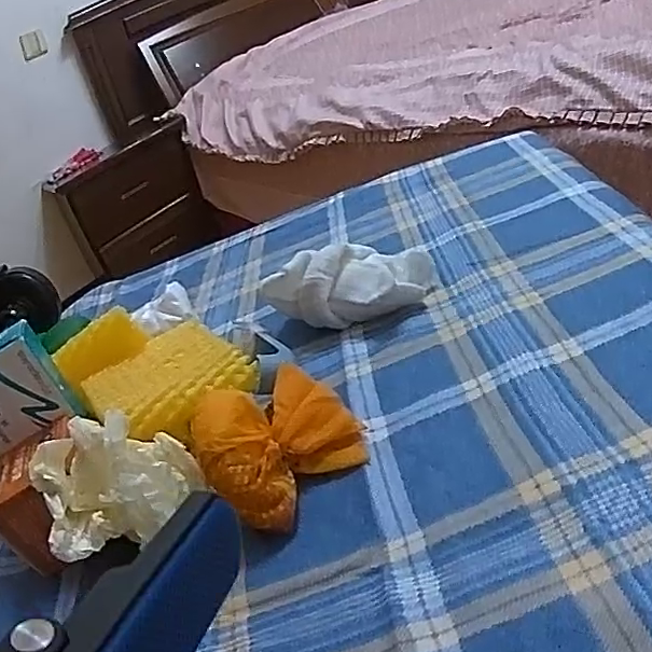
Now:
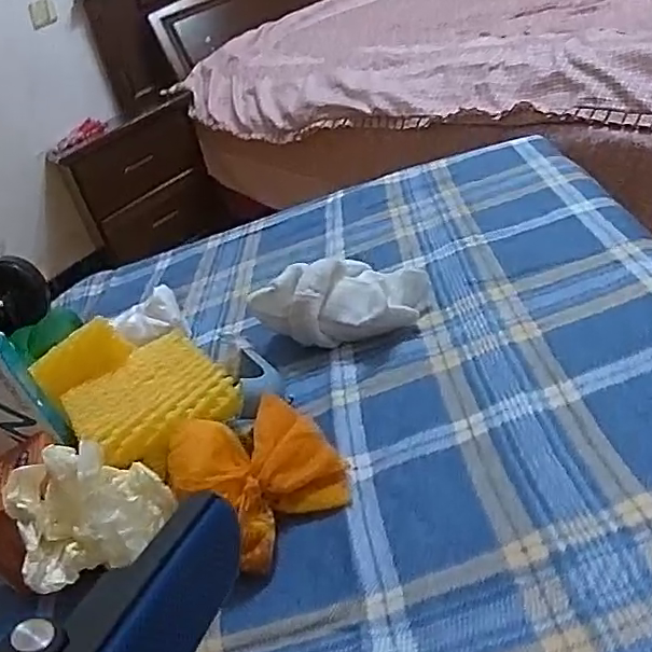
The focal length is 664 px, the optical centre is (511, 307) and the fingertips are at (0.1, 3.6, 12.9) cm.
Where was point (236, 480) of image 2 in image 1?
[258, 442]
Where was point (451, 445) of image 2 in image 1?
[462, 403]
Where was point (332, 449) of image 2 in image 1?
[348, 413]
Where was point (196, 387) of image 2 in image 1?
[213, 366]
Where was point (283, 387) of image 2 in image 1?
[298, 363]
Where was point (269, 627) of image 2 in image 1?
[294, 579]
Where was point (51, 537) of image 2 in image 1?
[76, 508]
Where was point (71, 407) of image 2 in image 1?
[92, 392]
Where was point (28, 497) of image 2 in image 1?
[54, 470]
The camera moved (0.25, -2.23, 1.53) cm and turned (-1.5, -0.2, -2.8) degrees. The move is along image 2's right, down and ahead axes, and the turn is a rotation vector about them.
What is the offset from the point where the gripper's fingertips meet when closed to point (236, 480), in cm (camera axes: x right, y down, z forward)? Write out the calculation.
Same point in image 1: (258, 442)
Lens distortion: too large to triangulate
Depth ≈ 21.1 cm
Right of the camera ≈ -9.6 cm
Down from the camera ≈ 6.0 cm
From the fingertips = (right, down, depth) - fingertips = (-9.6, 6.0, 21.1) - (0.1, 3.6, 12.9) = (-9.7, 2.4, 8.2) cm
Between the fingers? no
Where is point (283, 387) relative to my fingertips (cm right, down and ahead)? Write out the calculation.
Same point in image 1: (298, 363)
Lens distortion: small
Without the rotation = (298, 363) rotated by (1.5, 0.2, 2.8) degrees = (299, 335)
Parallax in y = 335 - 387 = -52 px
Pixels from centre = 335 - 307 = 28 px
Depth = (focal length × move down - pixels from centre × move ahead) / parallax = (664 × (-2.23) - 28 × 1.53) / (-52) = (-1480.72 - 42.84) / (-52) = -1523.56 / (-52) = 29.3 cm
Right of the camera ≈ -10.5 cm
Down from the camera ≈ 3.7 cm
From the fingertips = (right, down, depth) - fingertips = (-10.5, 3.7, 29.3) - (0.1, 3.6, 12.9) = (-10.6, 0.1, 16.4) cm
Between the fingers? no
